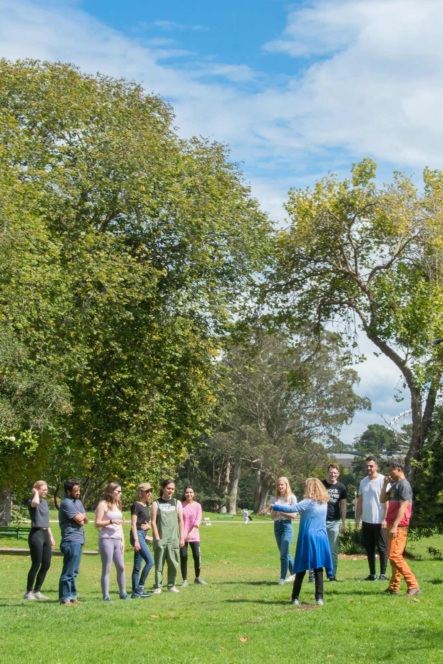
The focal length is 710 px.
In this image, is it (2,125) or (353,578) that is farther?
(2,125)

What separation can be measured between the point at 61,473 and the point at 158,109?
16749 mm

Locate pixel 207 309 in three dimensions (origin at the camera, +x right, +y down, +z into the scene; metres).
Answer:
(-0.47, -0.76, 23.67)

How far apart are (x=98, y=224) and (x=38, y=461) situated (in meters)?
9.26

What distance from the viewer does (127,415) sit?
2420 centimetres

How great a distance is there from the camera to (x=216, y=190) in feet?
79.0

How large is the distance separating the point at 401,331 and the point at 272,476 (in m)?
39.2

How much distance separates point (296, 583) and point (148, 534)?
25.0m

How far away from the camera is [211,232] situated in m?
24.2

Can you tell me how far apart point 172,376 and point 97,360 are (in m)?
2.75

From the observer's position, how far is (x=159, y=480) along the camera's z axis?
101 feet

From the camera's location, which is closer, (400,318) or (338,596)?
(338,596)

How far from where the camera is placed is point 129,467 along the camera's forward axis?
24844mm

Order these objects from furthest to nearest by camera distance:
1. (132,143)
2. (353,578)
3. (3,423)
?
(132,143) → (3,423) → (353,578)

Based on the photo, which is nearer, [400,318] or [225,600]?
[225,600]

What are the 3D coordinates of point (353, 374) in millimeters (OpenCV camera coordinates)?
(10939, 3575, 58875)

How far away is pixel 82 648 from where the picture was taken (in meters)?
7.46

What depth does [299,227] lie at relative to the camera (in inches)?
888

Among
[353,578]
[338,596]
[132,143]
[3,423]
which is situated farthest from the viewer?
[132,143]

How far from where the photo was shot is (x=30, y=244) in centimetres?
1845

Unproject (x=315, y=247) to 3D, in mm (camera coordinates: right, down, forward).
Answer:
(3063, -2762, 23094)

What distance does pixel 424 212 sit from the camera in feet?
70.4

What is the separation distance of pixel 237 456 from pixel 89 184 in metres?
39.7
